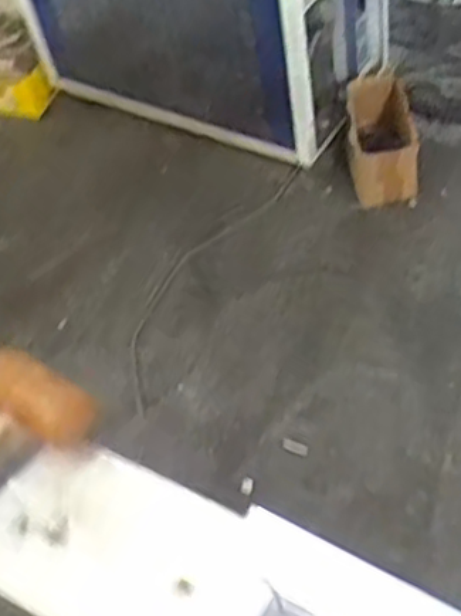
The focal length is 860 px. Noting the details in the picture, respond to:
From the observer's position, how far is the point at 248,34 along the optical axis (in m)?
1.629

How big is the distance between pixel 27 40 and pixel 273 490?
48.79 inches

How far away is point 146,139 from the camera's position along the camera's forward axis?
1.964m

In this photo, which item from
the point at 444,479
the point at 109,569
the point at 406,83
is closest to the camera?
the point at 109,569

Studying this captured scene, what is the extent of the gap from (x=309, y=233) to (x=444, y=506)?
649mm

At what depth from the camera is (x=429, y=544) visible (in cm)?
133.4

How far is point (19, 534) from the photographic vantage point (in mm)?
769

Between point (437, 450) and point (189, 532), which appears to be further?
point (437, 450)

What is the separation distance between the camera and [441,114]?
76.07 inches

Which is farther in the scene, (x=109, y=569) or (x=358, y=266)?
(x=358, y=266)

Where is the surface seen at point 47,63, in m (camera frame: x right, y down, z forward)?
(-0.407, -0.548, 2.002)

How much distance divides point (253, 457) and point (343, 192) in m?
0.625

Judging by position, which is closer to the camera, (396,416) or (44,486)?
(44,486)

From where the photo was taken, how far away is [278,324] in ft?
5.256

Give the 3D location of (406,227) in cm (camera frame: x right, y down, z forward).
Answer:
(36.0, -16.4, 174.3)

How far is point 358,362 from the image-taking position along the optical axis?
154.5cm

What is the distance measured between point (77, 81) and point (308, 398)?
3.077ft

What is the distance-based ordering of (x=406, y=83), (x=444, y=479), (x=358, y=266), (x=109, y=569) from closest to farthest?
(x=109, y=569) < (x=444, y=479) < (x=358, y=266) < (x=406, y=83)

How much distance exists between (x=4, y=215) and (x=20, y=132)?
0.185 metres

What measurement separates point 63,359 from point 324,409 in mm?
486

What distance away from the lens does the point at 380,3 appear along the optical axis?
1907 mm

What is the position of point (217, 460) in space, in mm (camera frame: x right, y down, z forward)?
(-20, 256, 1448)

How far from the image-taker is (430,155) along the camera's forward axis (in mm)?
1827
